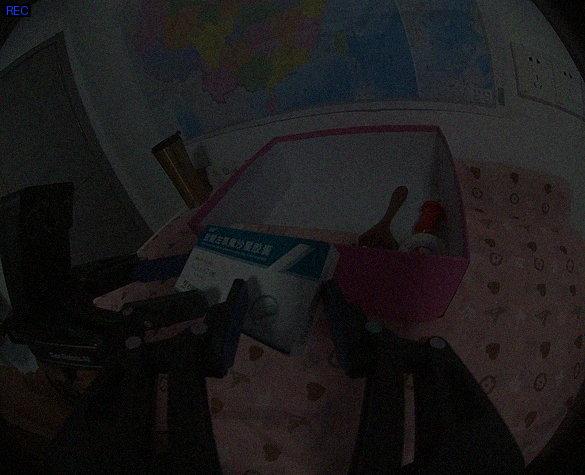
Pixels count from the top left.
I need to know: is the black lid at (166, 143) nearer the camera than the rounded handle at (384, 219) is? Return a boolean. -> False
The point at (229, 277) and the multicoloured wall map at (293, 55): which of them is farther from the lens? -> multicoloured wall map at (293, 55)
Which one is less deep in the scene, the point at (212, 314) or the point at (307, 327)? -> point at (212, 314)
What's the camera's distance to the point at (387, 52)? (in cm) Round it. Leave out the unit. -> 23
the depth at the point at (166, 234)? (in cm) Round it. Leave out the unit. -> 48
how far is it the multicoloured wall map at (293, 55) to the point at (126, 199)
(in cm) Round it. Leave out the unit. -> 137
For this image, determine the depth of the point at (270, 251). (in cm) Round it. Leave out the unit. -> 14
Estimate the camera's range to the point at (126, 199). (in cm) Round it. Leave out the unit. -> 119
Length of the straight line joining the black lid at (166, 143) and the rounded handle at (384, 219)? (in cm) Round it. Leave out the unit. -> 48
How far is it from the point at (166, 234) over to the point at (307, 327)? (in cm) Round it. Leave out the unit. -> 47
